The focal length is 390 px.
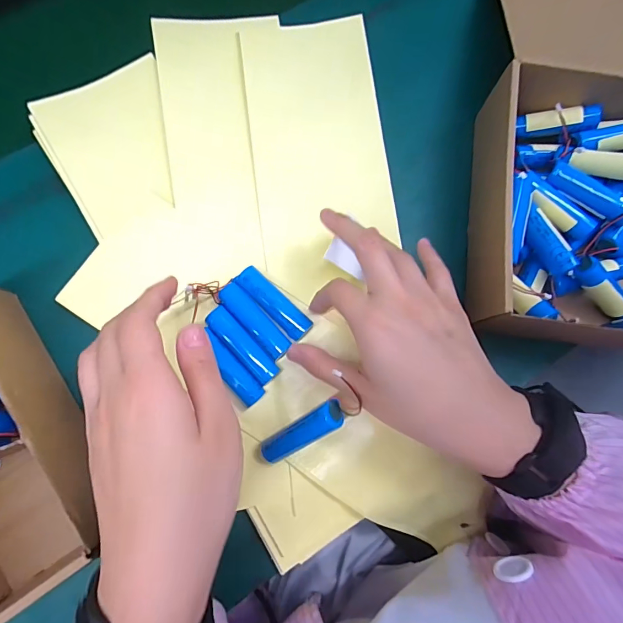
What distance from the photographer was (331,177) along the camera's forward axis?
328 mm

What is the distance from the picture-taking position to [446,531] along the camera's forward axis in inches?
12.21

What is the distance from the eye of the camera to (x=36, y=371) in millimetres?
268

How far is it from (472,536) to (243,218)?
0.308 metres

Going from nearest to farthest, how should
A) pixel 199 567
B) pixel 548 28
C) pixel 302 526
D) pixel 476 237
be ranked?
1. pixel 199 567
2. pixel 302 526
3. pixel 476 237
4. pixel 548 28

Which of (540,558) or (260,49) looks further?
(260,49)

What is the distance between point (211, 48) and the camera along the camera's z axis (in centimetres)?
33.4

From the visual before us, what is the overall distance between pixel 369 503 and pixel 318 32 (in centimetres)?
39.2

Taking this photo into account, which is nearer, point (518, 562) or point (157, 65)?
point (518, 562)

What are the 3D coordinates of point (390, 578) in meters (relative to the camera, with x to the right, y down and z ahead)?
(0.060, 0.203, 0.297)

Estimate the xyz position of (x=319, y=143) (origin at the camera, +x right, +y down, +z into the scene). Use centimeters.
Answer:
(0.7, -14.2, 33.1)

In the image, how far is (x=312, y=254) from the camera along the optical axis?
31.4 cm

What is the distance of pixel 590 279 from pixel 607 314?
4.2 centimetres

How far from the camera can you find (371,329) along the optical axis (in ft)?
0.751

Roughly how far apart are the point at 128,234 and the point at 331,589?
335 millimetres

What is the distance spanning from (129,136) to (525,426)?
13.87 inches

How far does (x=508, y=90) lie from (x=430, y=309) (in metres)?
0.184

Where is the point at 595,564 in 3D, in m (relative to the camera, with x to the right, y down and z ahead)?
(0.145, 0.130, 0.200)

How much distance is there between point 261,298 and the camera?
11.49 inches

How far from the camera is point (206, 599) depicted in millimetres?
177

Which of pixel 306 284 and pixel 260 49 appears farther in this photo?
pixel 260 49

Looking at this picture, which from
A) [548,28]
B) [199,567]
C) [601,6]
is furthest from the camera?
[548,28]

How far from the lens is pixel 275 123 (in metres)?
0.331
